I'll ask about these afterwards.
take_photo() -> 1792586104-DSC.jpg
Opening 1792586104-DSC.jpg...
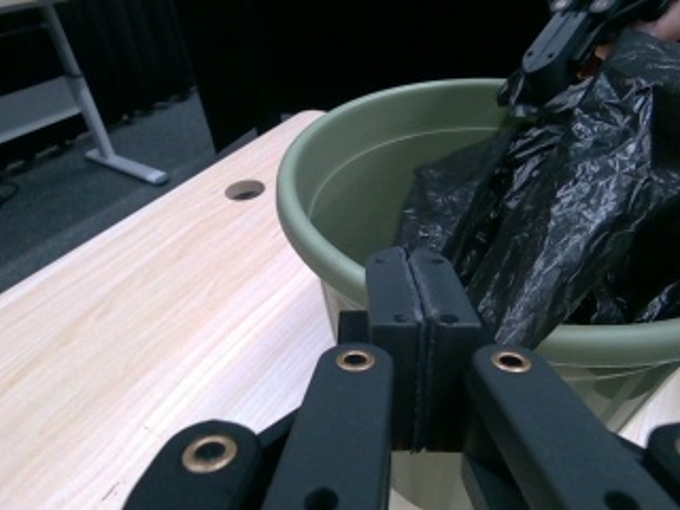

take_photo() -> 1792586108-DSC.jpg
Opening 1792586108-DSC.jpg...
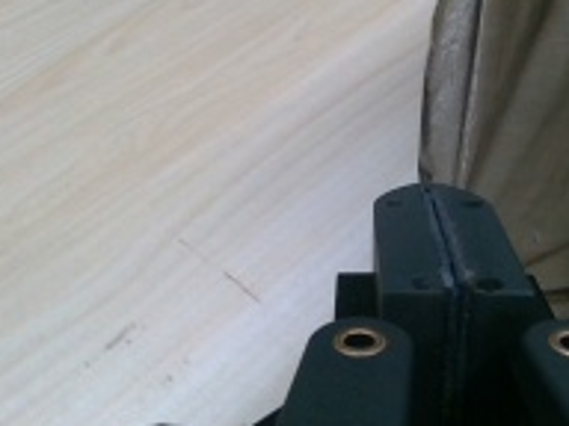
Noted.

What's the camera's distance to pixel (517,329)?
7.8 cm
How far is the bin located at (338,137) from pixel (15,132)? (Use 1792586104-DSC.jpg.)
207.5 cm
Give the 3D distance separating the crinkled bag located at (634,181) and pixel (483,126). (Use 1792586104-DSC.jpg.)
18.6 cm
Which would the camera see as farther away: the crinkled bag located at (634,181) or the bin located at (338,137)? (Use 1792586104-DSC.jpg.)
the bin
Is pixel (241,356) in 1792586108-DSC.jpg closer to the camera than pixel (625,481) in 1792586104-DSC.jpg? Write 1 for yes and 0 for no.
0
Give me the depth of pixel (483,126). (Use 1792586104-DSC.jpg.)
29.8 cm
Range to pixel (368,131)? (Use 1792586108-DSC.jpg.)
29.7 cm
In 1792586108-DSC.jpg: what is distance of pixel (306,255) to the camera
25.8 cm
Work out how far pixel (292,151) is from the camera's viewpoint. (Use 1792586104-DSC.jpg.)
22.7 cm
